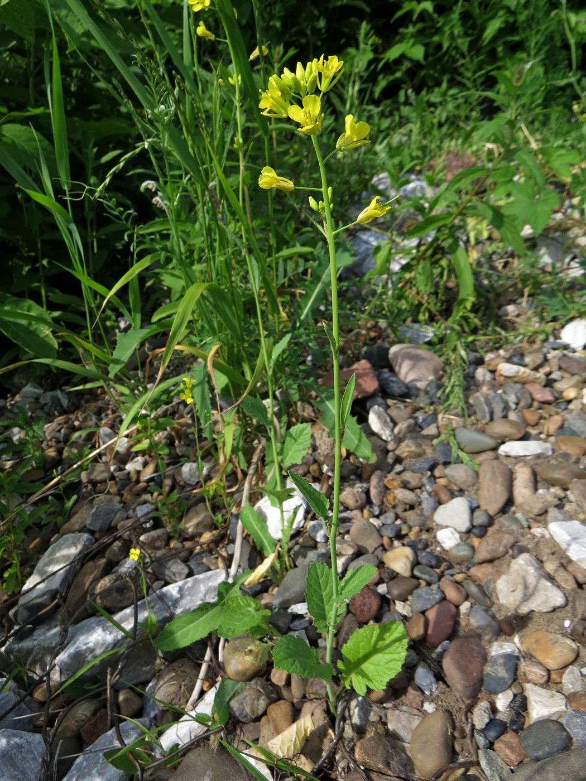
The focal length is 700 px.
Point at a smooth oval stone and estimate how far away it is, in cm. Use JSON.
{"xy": [544, 739], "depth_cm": 34.5}
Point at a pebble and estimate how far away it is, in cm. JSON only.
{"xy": [528, 587], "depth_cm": 40.7}
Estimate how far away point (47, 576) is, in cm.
44.1
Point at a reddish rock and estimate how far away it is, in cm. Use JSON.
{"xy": [465, 665], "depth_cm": 38.1}
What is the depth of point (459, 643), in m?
0.391
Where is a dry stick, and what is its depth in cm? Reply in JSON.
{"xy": [230, 575], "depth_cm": 44.5}
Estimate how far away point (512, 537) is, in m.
0.440
